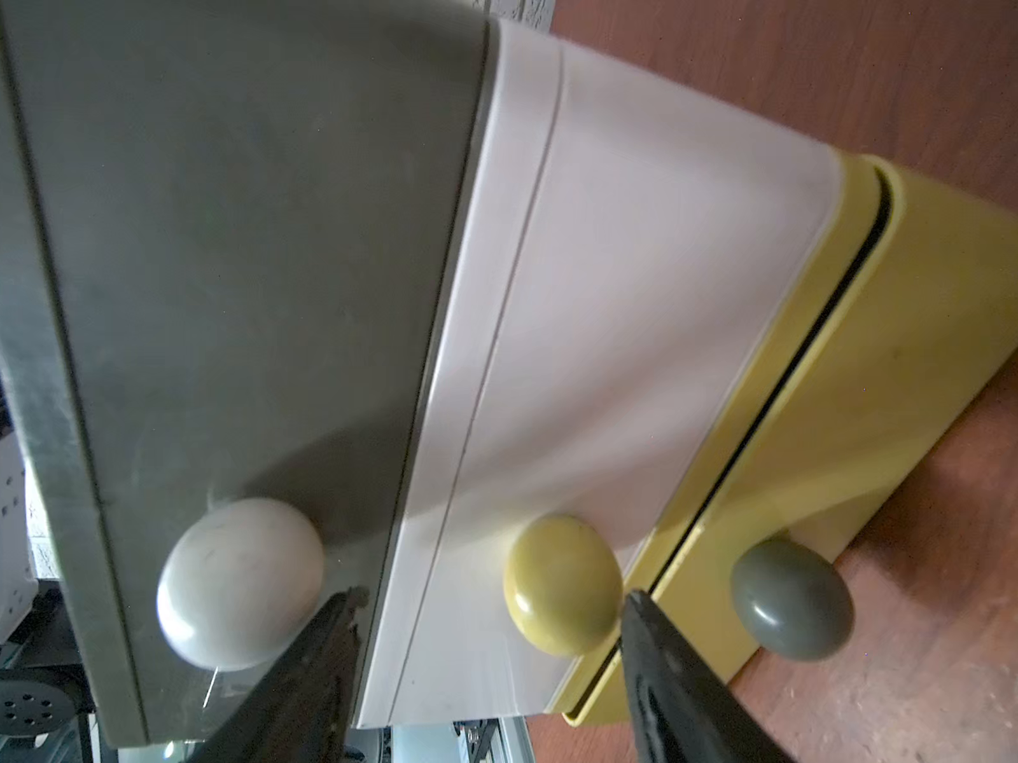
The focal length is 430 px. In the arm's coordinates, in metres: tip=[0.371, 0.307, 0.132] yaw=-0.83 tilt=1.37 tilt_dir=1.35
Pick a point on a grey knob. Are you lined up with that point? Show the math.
Grey knob: at (790, 598)
Going straight down, the gripper lands at: (745, 619)
Gap right in the picture ≈ 0.011 m
Gap up in the picture ≈ 0.005 m
Picture right, in the arm's axes = (cos(yaw), sin(yaw)) = (cos(-0.83), sin(-0.83)) = (0.675, -0.738)
Picture up, in the arm's axes = (-sin(yaw), cos(yaw)) = (0.738, 0.675)
Move = gap right · picture right + gap up · picture up = 0.011 · (0.675, -0.738) + 0.005 · (0.738, 0.675) = (0.011, -0.005) m
New position = tip + move = (0.371, 0.307) + (0.011, -0.005) = (0.382, 0.302) m
Distance to move = √(0.011² + (-0.005)²) = 0.012 m
Lined up (within 0.02 m)? 0.012 < 0.02, so yes
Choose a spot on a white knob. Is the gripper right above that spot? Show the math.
White knob: at (238, 582)
Going straight down, the gripper lands at: (745, 619)
Gap right in the picture ≈ 0.012 m, after correcting for the viewing angle (in raw pixels, the point is left of the landing spot)
Gap up in the picture ≈ 0.005 m
Picture right, in the arm's axes = (cos(yaw), sin(yaw)) = (cos(-0.83), sin(-0.83)) = (0.675, -0.738)
Picture up, in the arm's axes = (-sin(yaw), cos(yaw)) = (0.738, 0.675)
Move = gap right · picture right + gap up · picture up = 0.012 · (0.675, -0.738) + 0.005 · (0.738, 0.675) = (0.012, -0.005) m
New position = tip + move = (0.371, 0.307) + (0.012, -0.005) = (0.383, 0.302) m
Distance to move = √(0.012² + (-0.005)²) = 0.013 m
Lined up (within 0.02 m)? 0.013 < 0.02, so yes
